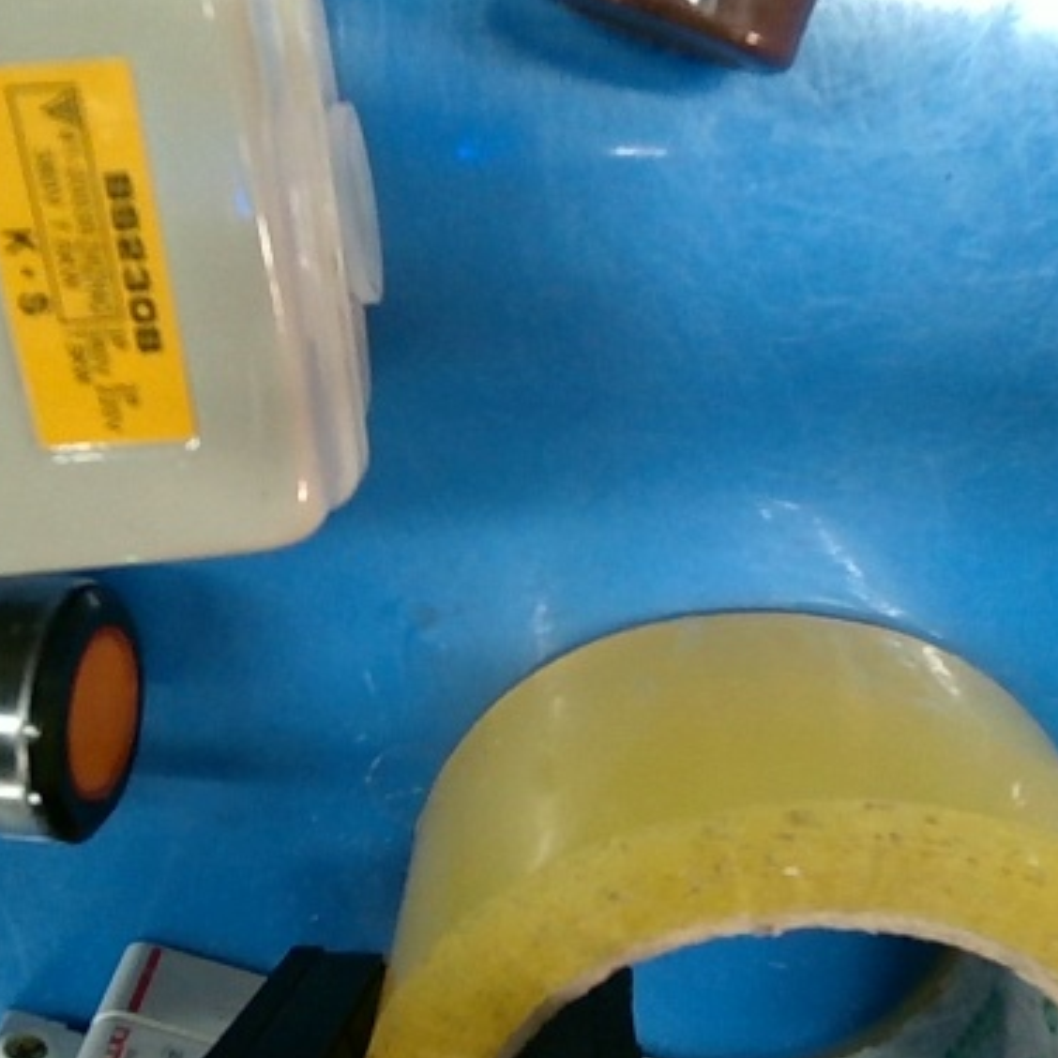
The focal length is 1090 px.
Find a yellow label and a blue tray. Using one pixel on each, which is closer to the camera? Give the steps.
Yellow label: at (57, 150), depth: about 8.6 cm
Blue tray: at (977, 333), depth: about 14.0 cm
Comparison: 8.6 < 14.0
Closer: yellow label
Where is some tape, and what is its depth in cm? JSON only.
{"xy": [744, 775], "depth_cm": 12.0}
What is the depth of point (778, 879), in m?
0.12
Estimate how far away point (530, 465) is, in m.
0.15
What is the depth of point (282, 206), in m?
0.10
